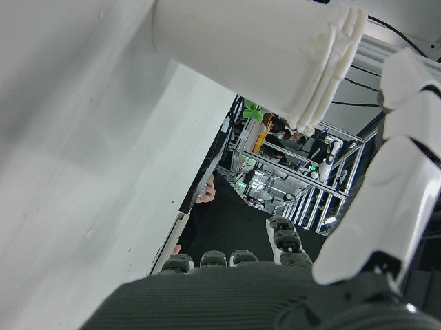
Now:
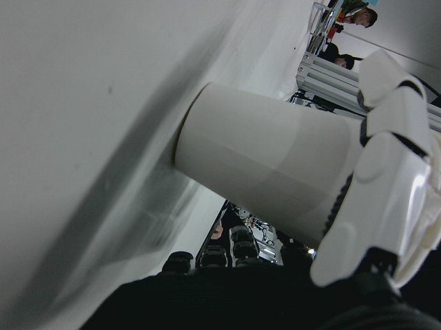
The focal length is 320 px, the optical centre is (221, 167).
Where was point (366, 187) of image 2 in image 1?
moved
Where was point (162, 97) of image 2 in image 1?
out of view
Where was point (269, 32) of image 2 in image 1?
out of view
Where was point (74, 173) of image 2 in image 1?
out of view
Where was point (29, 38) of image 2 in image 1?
out of view
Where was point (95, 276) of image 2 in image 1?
[94, 115]
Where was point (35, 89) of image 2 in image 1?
out of view
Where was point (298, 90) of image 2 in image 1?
hidden
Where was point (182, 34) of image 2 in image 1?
out of view
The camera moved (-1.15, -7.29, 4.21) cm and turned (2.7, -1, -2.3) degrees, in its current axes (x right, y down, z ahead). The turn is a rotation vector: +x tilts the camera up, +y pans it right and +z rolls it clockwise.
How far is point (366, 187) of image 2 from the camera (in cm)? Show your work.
Same point in image 1: it moved, so can't triangulate
Estimated depth ≈ 7.9 cm
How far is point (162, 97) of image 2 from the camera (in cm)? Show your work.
Same point in image 1: out of view, so can't triangulate
Estimated depth ≈ 12.4 cm
